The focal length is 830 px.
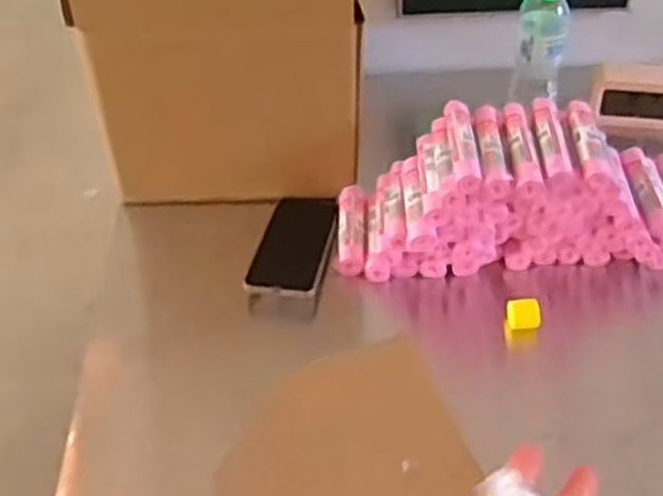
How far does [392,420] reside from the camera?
81.1 cm

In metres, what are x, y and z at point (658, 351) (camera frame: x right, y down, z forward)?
(0.376, 0.118, 0.939)

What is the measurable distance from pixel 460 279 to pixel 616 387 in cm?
22.6

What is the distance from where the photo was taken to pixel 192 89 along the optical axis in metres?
0.92

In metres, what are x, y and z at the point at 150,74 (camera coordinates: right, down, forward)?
(-0.194, -0.189, 0.901)

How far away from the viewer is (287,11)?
866mm

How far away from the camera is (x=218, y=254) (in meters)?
1.01

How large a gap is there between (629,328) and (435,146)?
1.106 feet

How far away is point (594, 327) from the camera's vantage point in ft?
3.34

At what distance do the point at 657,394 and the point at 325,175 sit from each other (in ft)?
1.46

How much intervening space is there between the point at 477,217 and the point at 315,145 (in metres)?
0.21

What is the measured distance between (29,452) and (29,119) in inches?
31.17

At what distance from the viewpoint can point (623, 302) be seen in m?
1.00

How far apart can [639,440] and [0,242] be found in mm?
1277

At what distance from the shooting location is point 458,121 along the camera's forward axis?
2.910ft

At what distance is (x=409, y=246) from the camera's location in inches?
35.77

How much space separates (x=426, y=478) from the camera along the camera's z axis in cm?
77.7

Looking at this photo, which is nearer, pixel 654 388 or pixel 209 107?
pixel 654 388

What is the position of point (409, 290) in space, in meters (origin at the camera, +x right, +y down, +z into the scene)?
(0.092, 0.047, 0.973)
